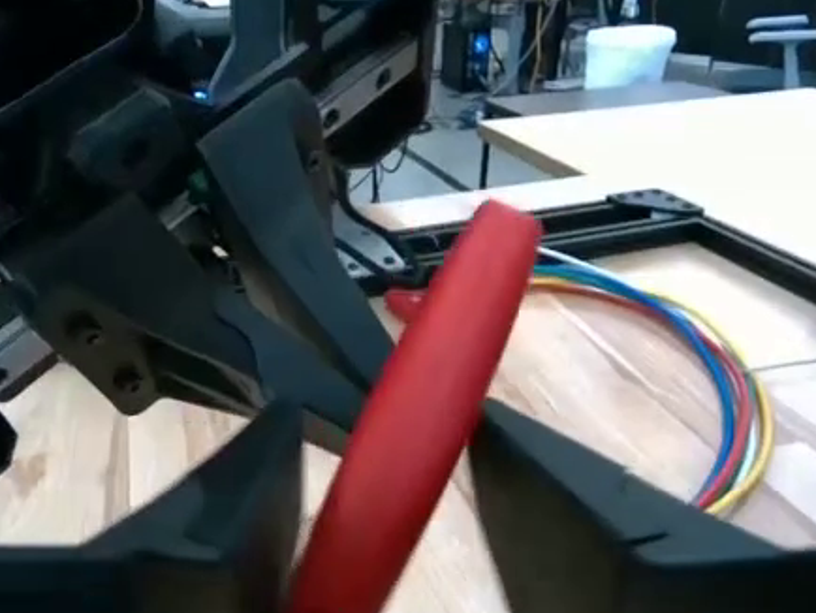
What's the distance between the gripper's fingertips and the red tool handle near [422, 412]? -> Roughly 3.0cm.
